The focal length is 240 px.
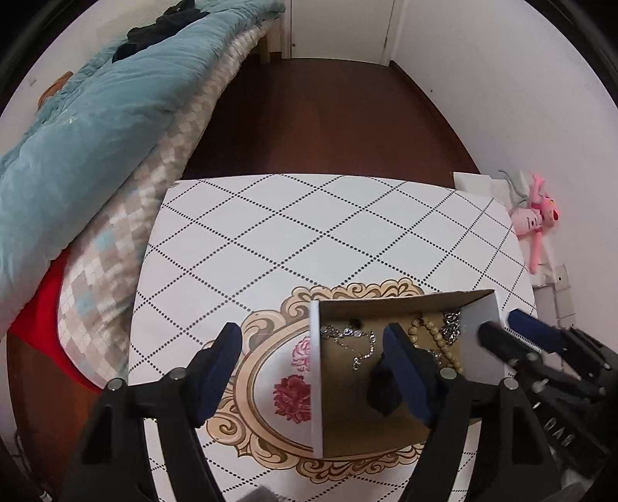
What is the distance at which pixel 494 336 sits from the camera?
11.2cm

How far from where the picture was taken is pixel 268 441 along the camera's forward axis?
179 mm

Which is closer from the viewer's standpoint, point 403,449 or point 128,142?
point 403,449

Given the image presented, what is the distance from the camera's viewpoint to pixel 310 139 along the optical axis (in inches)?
38.40

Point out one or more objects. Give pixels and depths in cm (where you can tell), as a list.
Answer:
- teal duvet (96, 116)
- patterned table (309, 231): 26.9 cm
- open cardboard box (316, 385): 14.3 cm

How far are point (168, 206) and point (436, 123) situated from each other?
150.5cm

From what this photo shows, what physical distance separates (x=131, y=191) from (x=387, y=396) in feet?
1.35

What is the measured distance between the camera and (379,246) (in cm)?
26.6

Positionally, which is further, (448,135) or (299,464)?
(448,135)

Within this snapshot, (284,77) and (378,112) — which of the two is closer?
(378,112)

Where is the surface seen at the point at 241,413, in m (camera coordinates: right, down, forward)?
(-0.067, 0.147, 0.189)

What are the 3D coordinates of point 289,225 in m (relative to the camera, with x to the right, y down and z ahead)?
(-0.024, -0.042, 0.272)

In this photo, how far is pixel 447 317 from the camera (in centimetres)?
22.5

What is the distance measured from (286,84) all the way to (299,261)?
1503 mm

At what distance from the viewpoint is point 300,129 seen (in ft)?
3.29

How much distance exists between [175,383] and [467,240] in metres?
0.35

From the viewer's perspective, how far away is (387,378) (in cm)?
16.8

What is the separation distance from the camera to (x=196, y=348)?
0.21 metres
